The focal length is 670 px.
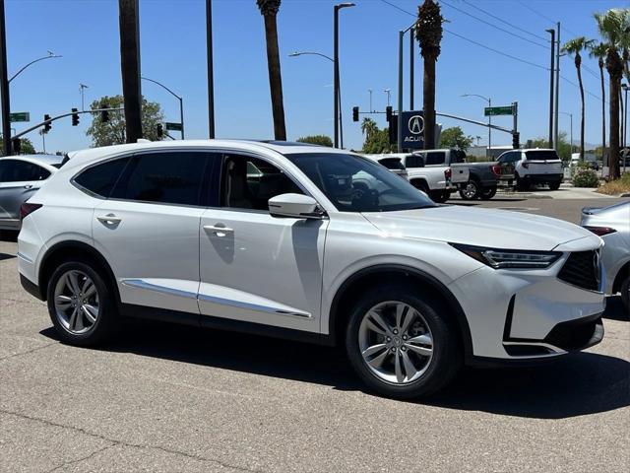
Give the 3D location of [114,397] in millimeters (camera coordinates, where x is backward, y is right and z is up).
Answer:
(-4617, -1385, -1113)

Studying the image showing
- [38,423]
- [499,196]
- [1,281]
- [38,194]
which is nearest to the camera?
[38,423]

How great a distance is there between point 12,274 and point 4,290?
1.19 meters

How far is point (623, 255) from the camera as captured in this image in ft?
21.4

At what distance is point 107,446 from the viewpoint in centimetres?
381

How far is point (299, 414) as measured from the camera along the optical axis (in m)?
4.31

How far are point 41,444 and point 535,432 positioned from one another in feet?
9.54

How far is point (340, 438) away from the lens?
393cm

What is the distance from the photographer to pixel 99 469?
3.52 metres

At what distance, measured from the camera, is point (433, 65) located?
29234 mm

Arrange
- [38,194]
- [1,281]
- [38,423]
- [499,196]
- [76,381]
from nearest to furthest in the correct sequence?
[38,423], [76,381], [38,194], [1,281], [499,196]

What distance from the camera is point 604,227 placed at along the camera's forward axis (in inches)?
262

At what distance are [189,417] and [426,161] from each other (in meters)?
22.1

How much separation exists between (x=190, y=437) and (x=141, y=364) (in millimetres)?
1652

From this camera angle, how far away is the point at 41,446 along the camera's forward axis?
150 inches

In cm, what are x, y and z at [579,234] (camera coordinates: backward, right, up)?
(-471, 187, 2)

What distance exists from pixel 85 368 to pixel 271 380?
1.53m

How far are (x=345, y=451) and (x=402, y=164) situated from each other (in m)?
18.7

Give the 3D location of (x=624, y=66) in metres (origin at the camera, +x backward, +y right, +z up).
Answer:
(-36.94, 17.13, 9.39)

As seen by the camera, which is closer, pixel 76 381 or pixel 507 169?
pixel 76 381

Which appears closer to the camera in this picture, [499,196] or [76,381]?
[76,381]

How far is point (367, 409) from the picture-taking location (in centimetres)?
439

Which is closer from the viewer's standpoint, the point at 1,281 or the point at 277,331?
the point at 277,331
